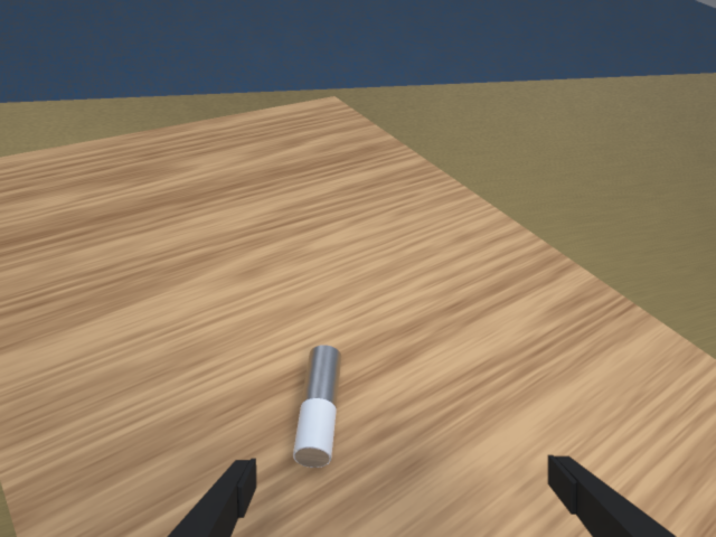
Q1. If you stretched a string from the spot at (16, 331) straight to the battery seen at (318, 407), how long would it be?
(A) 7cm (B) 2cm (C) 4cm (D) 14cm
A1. D

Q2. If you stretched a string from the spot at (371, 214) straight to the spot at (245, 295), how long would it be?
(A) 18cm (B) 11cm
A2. B

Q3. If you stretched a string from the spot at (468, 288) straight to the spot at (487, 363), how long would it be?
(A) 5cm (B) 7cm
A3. A

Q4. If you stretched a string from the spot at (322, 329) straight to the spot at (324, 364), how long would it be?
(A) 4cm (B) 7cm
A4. A

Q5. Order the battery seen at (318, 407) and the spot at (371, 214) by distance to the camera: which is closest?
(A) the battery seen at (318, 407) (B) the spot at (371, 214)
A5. A

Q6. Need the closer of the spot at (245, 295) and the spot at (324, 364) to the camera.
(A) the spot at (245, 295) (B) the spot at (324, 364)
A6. B

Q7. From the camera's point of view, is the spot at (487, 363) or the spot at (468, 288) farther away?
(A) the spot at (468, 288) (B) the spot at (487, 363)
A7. A

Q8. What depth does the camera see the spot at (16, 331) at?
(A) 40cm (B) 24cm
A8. B

